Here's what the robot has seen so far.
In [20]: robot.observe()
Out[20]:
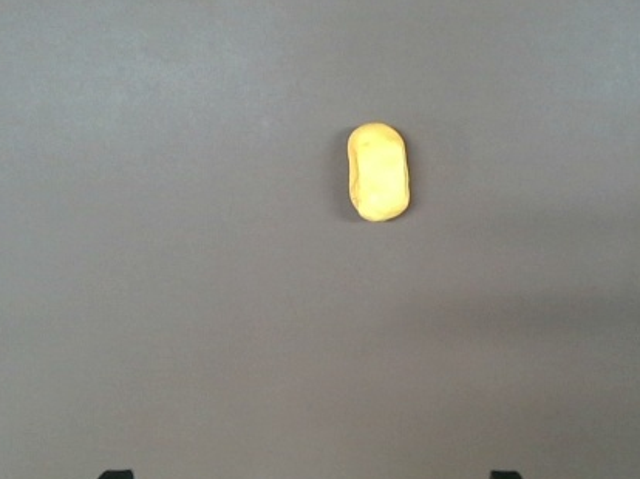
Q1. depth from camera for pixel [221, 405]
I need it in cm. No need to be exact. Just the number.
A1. 66

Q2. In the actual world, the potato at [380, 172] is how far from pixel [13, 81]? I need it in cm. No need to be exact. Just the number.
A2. 38

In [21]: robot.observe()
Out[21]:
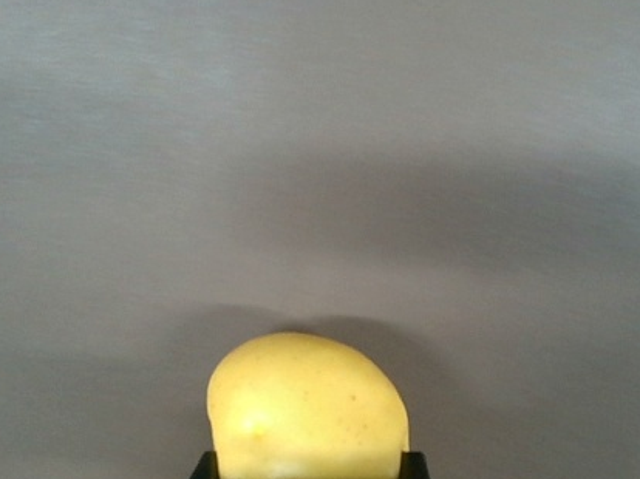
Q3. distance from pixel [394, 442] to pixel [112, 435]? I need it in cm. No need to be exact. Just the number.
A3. 10

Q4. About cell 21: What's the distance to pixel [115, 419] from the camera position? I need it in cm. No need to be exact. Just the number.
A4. 19

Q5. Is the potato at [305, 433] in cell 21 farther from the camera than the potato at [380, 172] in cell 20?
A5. No.

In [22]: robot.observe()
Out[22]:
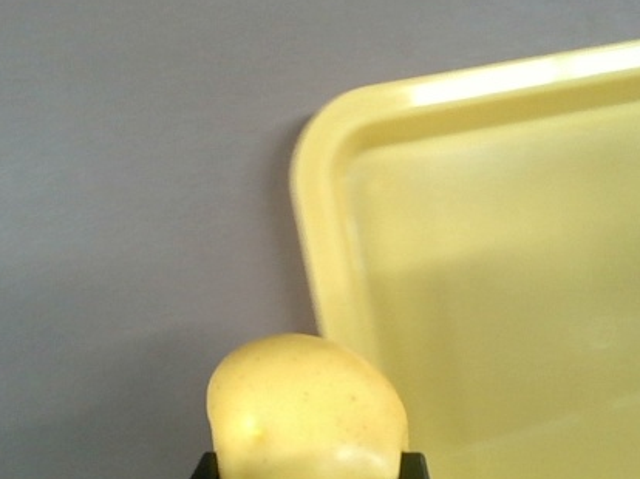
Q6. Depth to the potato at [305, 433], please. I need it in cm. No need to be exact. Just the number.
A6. 13

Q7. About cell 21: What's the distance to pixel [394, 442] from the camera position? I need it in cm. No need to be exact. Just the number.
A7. 14

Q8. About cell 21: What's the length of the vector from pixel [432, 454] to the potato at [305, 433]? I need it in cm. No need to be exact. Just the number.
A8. 7

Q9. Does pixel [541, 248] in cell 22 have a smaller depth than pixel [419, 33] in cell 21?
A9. No.

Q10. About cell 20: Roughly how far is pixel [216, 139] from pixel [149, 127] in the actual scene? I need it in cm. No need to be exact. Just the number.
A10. 7

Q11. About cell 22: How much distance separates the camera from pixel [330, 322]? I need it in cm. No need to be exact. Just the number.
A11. 26

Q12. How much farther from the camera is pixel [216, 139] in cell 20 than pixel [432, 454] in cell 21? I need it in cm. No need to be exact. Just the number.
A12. 43

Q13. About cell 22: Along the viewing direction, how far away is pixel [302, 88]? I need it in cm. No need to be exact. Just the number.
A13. 27

